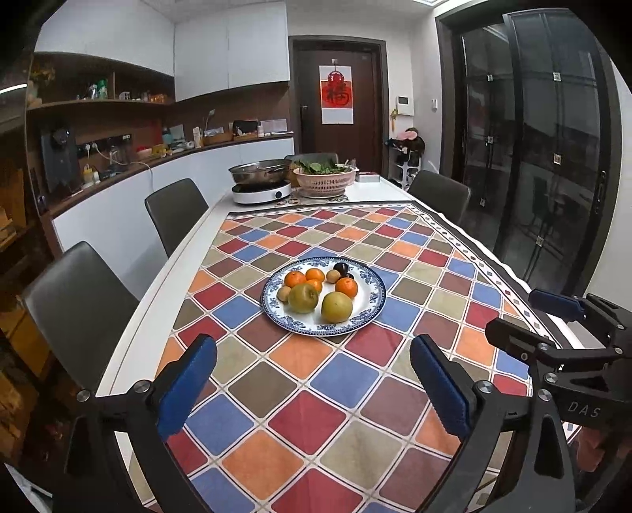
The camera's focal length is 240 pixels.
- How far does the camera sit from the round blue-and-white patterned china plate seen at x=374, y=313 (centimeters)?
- About 37.3 centimeters from the camera.
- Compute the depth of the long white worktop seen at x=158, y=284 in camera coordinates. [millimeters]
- 489 millimeters.
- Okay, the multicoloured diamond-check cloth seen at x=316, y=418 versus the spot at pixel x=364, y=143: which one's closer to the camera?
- the multicoloured diamond-check cloth seen at x=316, y=418
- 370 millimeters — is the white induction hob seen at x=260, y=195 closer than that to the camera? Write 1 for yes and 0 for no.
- 0
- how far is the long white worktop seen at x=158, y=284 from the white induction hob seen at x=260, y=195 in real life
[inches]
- Roughly 20.7 inches in a straight line.
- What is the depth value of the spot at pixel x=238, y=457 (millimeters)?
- It's about 200 millimeters away.
